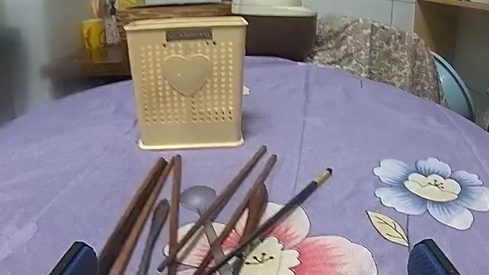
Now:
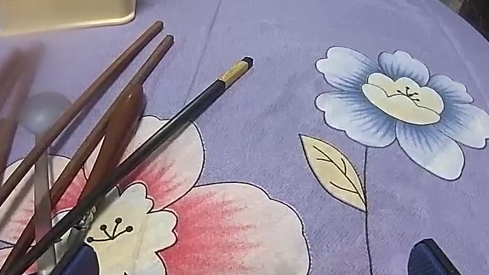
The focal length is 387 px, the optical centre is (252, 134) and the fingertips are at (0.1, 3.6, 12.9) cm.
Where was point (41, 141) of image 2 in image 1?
[204, 213]
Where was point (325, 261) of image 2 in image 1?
[386, 270]
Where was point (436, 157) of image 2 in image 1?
[454, 218]
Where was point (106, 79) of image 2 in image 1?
[238, 179]
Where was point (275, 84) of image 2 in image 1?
[348, 183]
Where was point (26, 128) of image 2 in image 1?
[186, 206]
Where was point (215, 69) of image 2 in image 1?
[308, 175]
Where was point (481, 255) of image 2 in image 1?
out of view
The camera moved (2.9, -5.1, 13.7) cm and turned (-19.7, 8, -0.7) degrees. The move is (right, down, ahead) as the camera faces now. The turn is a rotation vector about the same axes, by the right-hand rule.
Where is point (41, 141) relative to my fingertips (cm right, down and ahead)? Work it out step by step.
Same point in image 1: (204, 213)
Lens distortion: too large to triangulate
Estimated depth ≈ 19.9 cm
Right of the camera ≈ -12.2 cm
Down from the camera ≈ 0.4 cm
Offset = (right, down, depth) − fingertips = (-12.2, 0.4, 19.9) − (0.1, 3.6, 12.9) = (-12.3, -3.2, 7.0) cm
Between the fingers? no
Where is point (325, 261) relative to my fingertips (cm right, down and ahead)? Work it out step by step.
Same point in image 1: (386, 270)
Lens distortion: too large to triangulate
Estimated depth ≈ 16.6 cm
Right of the camera ≈ 3.3 cm
Down from the camera ≈ 5.8 cm
Offset = (right, down, depth) − fingertips = (3.3, 5.8, 16.6) − (0.1, 3.6, 12.9) = (3.2, 2.2, 3.7) cm
Between the fingers? no
